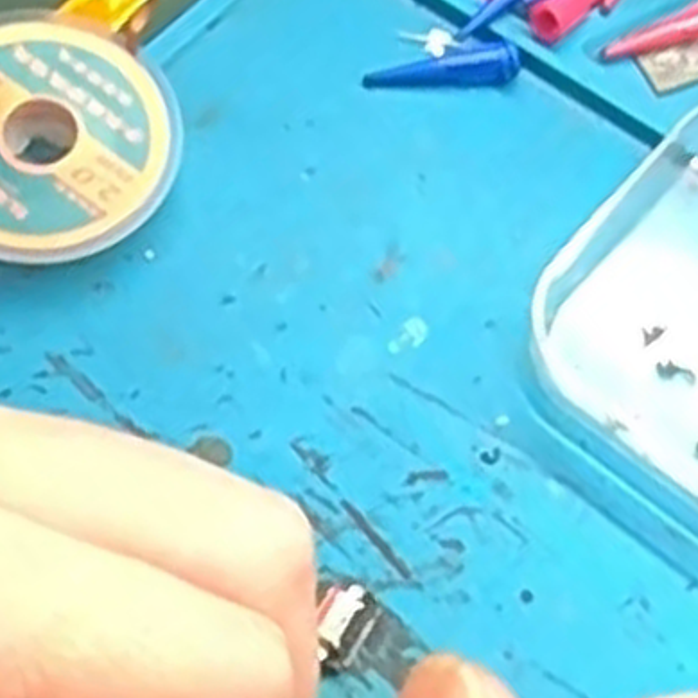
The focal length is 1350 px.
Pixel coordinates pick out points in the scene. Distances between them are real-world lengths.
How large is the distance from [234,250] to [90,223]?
2.5cm

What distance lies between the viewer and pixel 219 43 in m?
0.250

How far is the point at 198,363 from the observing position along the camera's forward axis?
0.220 m

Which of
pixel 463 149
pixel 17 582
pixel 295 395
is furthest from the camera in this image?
pixel 463 149

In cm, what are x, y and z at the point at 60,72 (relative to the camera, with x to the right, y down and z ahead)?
(-4.9, -4.7, 22.9)

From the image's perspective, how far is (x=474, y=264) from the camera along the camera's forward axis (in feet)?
0.749

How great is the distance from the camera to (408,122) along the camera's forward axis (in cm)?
24.1

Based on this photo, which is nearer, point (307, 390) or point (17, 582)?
point (17, 582)

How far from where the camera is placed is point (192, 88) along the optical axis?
9.61 inches

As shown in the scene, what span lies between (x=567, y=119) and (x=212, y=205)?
0.065 meters

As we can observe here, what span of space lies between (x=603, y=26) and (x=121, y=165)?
91 millimetres

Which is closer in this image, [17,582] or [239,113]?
[17,582]

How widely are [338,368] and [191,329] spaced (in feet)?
0.083

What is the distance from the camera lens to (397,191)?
23.5 centimetres

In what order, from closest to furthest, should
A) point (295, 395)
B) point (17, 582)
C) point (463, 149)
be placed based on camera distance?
point (17, 582) → point (295, 395) → point (463, 149)

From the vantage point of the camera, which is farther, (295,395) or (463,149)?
(463,149)

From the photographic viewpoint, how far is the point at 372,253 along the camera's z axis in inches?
9.02

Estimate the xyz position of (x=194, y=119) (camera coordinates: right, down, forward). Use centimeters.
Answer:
(-2.7, -4.1, 24.1)

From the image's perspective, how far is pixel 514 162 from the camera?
0.238 m

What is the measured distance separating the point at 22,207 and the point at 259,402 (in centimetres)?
5.0

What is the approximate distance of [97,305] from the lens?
0.738ft

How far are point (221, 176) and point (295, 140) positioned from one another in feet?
0.048

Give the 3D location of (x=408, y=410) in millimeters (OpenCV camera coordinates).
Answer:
(9, 10, 216)
